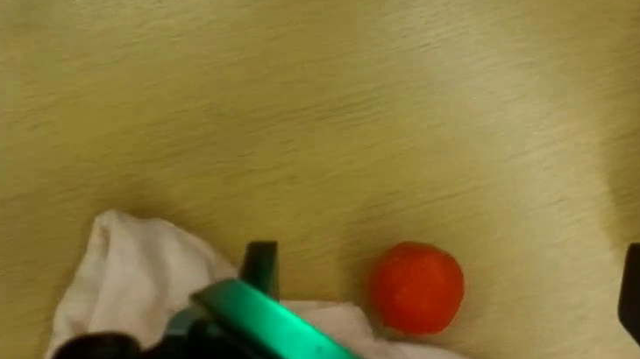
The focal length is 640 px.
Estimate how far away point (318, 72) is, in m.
0.347
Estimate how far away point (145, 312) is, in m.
0.316
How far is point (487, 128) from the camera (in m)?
0.351
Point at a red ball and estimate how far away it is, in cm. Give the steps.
Location: (416, 284)
Endpoints: (372, 270), (458, 305)
Span in the image = sqrt((458 - 372)^2 + (305 - 270)^2) = 93 px
Actual span ≈ 4.6 cm
Depth = focal length * actual span / span in the image = 640 * 4.6 / 93 = 31.7 cm
